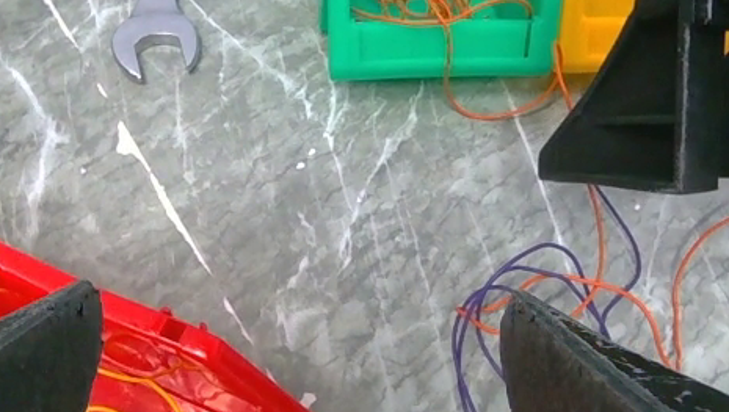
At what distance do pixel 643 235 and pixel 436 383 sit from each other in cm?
13.9

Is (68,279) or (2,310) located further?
(2,310)

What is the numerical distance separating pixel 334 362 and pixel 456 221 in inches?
3.84

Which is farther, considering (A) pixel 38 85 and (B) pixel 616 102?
(A) pixel 38 85

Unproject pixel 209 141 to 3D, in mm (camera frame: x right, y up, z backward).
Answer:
(-82, 34, -354)

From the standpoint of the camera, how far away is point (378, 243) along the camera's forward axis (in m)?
0.337

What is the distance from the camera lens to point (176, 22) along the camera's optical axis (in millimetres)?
381

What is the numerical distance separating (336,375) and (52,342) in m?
0.196

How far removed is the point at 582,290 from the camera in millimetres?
338

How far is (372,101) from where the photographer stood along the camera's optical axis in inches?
14.95

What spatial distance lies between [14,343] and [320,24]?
0.323 m

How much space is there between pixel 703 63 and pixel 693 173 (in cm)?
3.4

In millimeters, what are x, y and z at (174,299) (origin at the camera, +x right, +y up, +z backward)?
(-88, -44, -309)

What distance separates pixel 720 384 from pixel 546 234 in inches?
4.15

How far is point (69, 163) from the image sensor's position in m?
0.337

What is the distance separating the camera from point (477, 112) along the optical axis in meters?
0.385

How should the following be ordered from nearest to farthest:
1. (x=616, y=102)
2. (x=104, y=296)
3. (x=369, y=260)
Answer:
(x=104, y=296)
(x=616, y=102)
(x=369, y=260)

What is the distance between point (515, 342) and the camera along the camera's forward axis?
0.137 meters

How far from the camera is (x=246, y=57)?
38.4 centimetres

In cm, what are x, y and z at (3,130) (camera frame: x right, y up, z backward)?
(-18.8, 3.9, -34.2)

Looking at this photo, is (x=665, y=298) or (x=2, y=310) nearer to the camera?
(x=2, y=310)

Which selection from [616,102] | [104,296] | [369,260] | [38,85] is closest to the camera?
[104,296]

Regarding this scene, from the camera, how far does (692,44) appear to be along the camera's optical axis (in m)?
0.212
